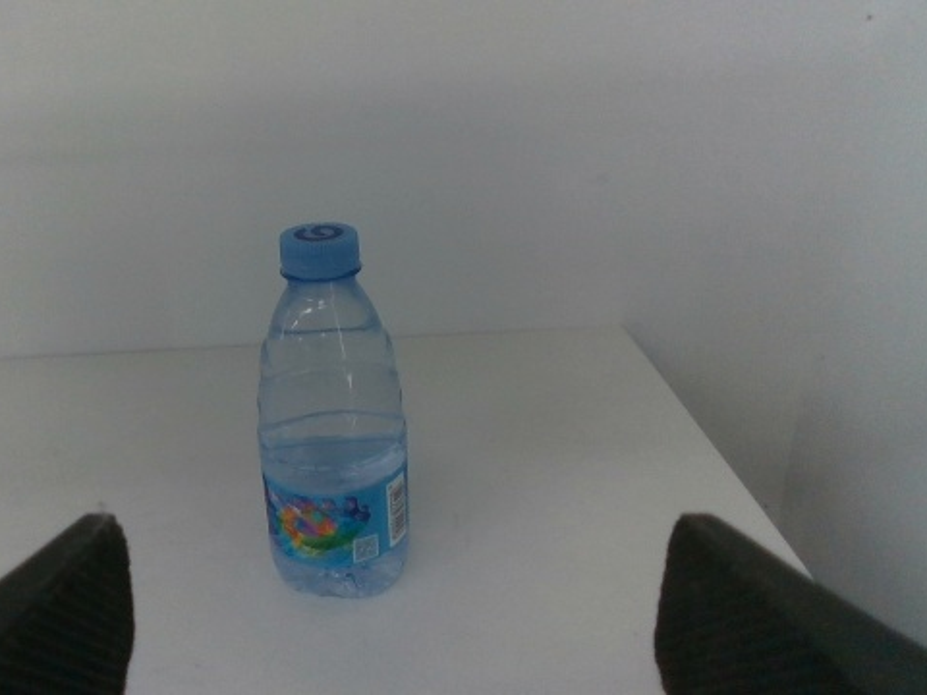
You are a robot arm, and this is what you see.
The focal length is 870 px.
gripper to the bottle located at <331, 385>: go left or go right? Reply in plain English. To center on the bottle located at <331, 385>, the arm must translate left.
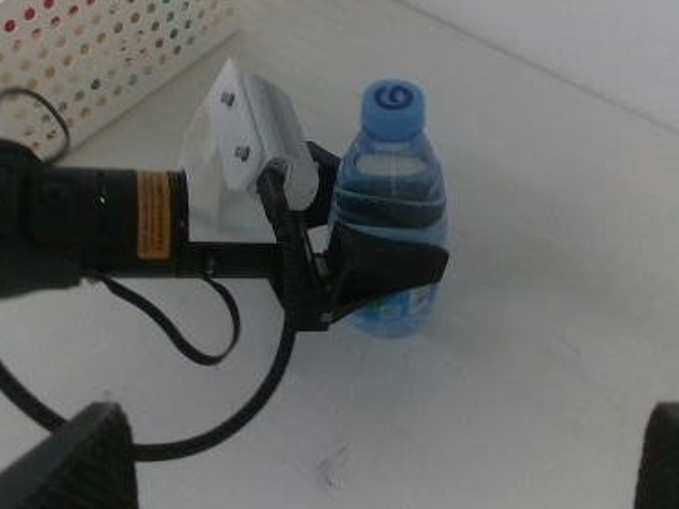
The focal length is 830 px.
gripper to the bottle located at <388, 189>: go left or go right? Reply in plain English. To center on the bottle located at <388, 189>, the arm must translate right.
